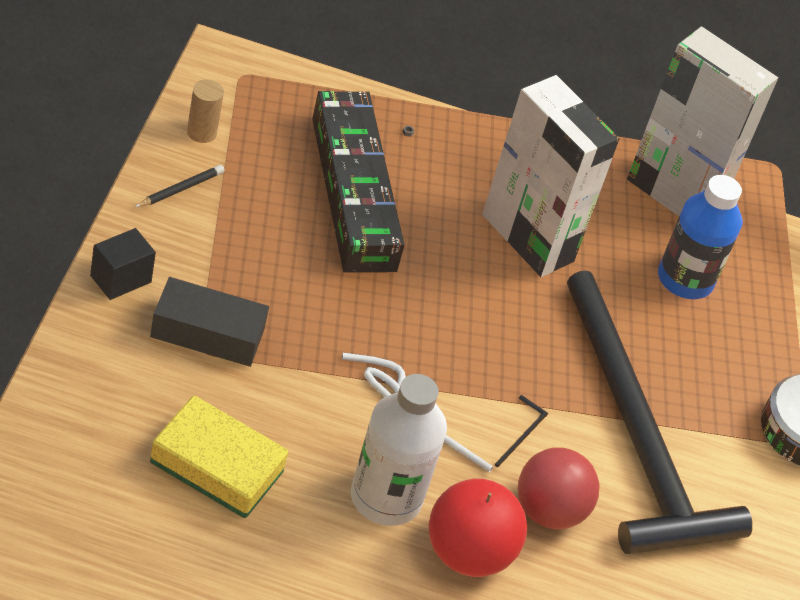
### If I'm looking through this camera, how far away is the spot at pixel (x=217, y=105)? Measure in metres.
1.91 m

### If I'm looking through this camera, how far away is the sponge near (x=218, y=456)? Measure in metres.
1.67 m

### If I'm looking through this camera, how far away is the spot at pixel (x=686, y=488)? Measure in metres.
1.78 m

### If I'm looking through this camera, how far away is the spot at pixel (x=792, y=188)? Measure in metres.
3.07 m

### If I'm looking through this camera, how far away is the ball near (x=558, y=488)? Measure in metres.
1.68 m

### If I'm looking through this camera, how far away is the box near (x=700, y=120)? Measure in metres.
1.91 m

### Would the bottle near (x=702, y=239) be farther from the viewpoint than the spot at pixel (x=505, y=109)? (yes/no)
No

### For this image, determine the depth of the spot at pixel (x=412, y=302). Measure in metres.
1.86 m

